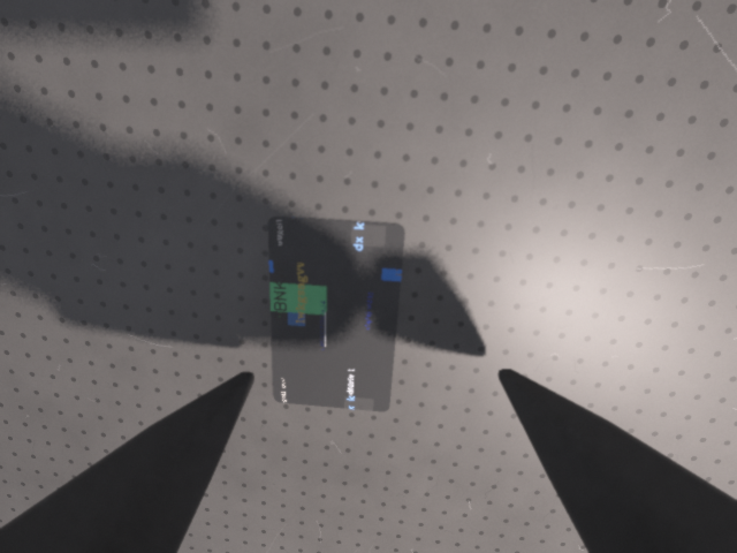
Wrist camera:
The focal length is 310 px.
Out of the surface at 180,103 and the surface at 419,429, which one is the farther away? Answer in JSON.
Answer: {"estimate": "surface at 419,429"}
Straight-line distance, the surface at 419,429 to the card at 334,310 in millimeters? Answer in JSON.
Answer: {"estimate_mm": 70}
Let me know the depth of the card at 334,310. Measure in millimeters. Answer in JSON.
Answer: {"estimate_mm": 132}
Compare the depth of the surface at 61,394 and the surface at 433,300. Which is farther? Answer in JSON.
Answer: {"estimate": "surface at 61,394"}
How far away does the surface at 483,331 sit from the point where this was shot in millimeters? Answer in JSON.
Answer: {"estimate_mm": 131}
